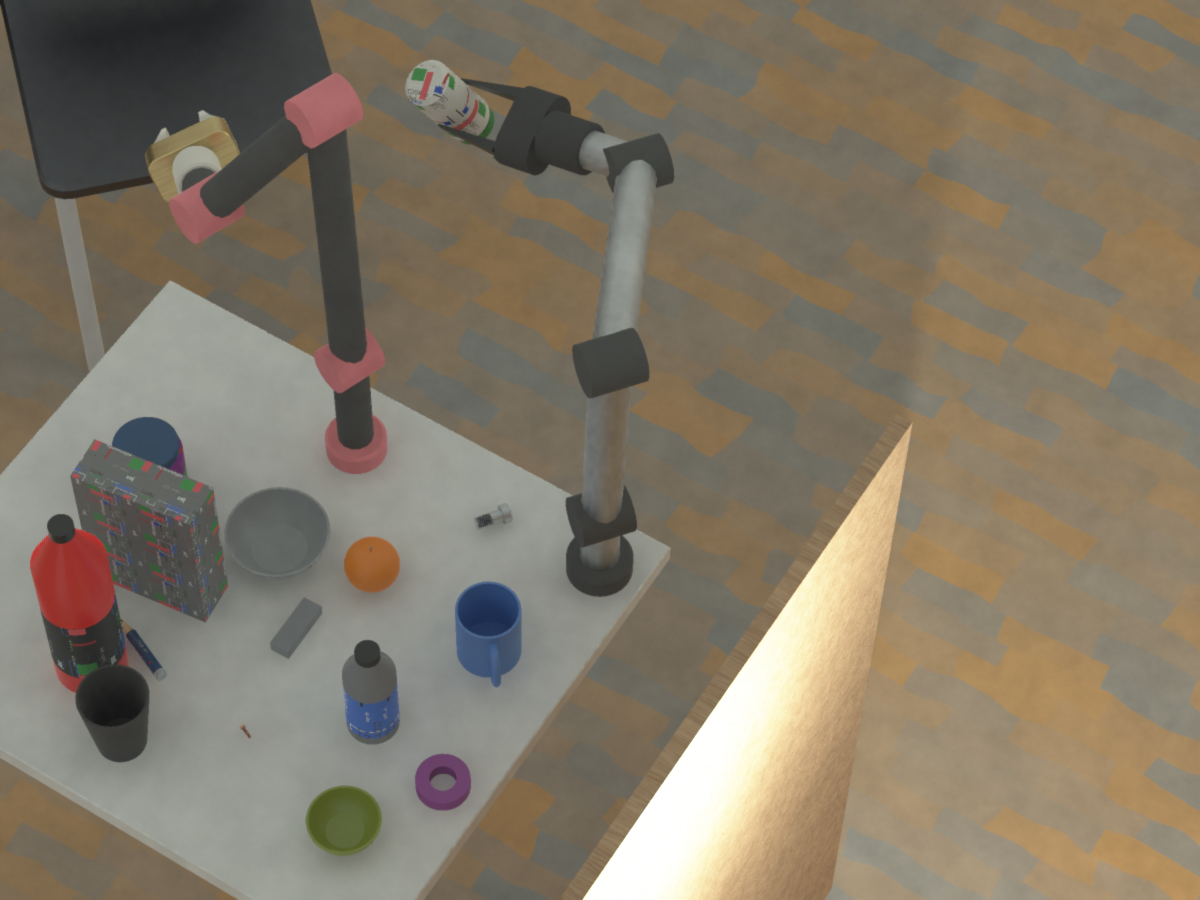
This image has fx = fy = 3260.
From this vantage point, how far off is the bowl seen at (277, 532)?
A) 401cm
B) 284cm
A
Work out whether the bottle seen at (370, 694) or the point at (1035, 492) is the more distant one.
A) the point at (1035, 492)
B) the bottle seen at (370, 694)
A
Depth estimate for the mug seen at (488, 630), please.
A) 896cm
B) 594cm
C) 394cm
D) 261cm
C
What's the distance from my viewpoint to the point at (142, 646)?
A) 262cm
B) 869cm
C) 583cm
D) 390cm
D
